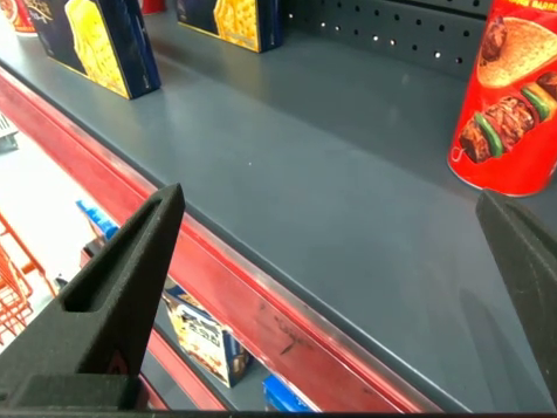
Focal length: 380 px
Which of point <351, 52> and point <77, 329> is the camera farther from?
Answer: point <351, 52>
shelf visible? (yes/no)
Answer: yes
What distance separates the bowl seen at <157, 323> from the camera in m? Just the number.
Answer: not in this picture
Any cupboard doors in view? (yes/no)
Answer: no
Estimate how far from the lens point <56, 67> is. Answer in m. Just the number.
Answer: 0.453
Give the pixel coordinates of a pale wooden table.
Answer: can't see any pale wooden table
